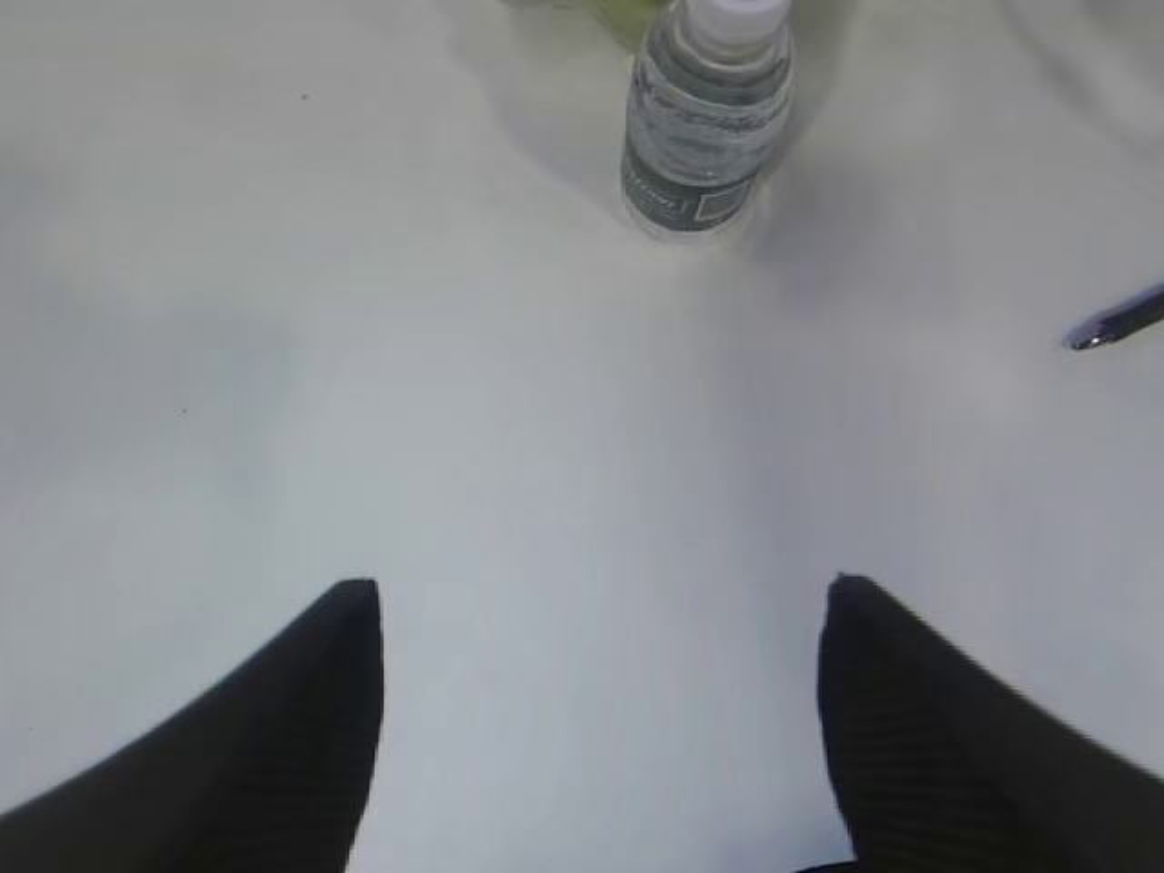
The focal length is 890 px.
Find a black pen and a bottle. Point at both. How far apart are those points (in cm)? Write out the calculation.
Black pen: at (1093, 331), depth ~ 41.7 cm
Bottle: at (710, 108), depth ~ 30.4 cm
Difference across the image ~ 20.4 cm
Depth difference = 41.7 - 30.4 = 11.3 cm
Distance = sqrt(difference across the image**2 + depth difference**2) = sqrt(20.4**2 + 11.3**2) = 23.3 cm
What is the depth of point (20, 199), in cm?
43.6
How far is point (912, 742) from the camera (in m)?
0.090
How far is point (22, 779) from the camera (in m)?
0.399
